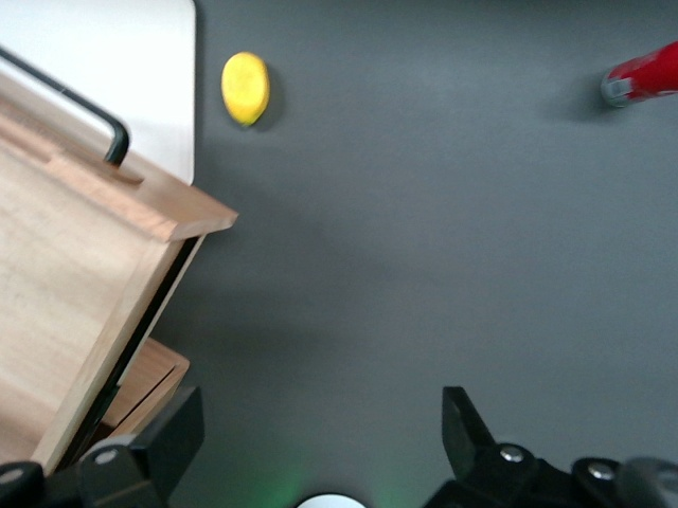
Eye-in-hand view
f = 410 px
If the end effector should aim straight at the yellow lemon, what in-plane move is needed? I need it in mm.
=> left: 113 millimetres and up: 212 millimetres
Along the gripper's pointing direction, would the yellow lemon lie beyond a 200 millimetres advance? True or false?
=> true
